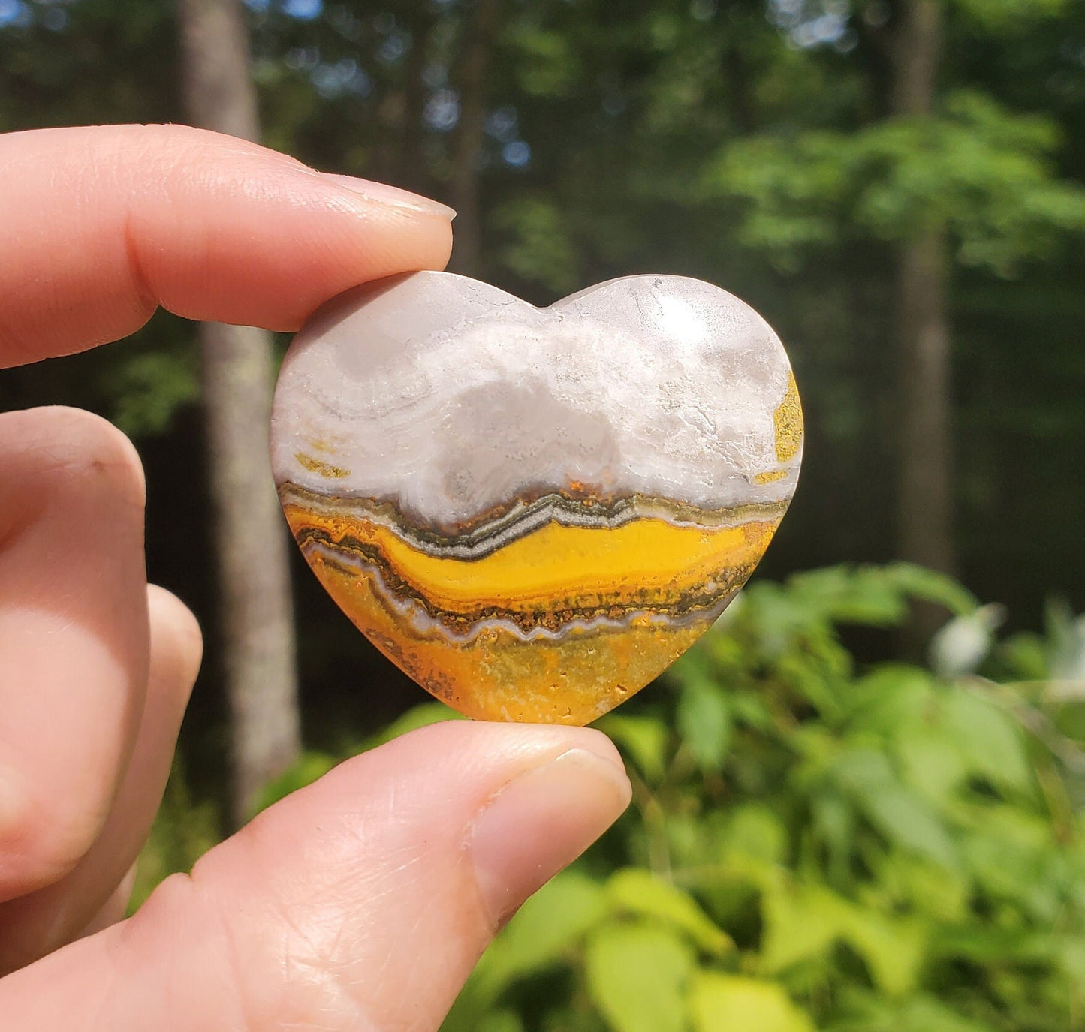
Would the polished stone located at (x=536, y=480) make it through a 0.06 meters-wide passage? yes
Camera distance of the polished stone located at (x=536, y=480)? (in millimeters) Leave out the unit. 97
